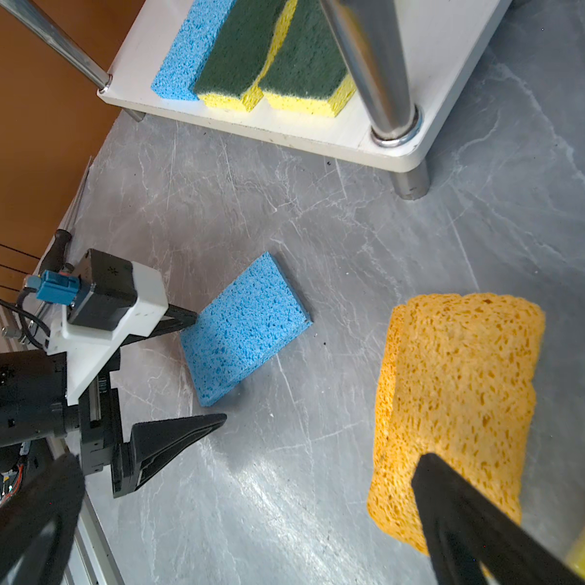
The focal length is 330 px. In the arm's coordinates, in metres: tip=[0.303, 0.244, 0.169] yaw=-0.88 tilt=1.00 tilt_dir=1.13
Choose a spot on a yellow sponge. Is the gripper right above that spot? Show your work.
Yellow sponge: at (463, 403)
Going straight down, the gripper lands at: (378, 447)
Offset right in the image ≈ 0.054 m
Offset up in the image ≈ 0.020 m
Image right, in the arm's axes = (cos(yaw), sin(yaw)) = (cos(-0.88), sin(-0.88)) = (0.637, -0.771)
Image up, in the arm's axes = (-sin(yaw), cos(yaw)) = (0.771, 0.637)
Move = offset right × image right + offset up × image up = 0.054 × (0.637, -0.771) + 0.020 × (0.771, 0.637) = (0.050, -0.029) m
Goal = tip + move = (0.303, 0.244) + (0.050, -0.029) = (0.353, 0.215) m
Length of the move = √(0.050² + (-0.029)²) = 0.058 m
Lined up (within 0.02 m)? 0.058 ≥ 0.02, so no
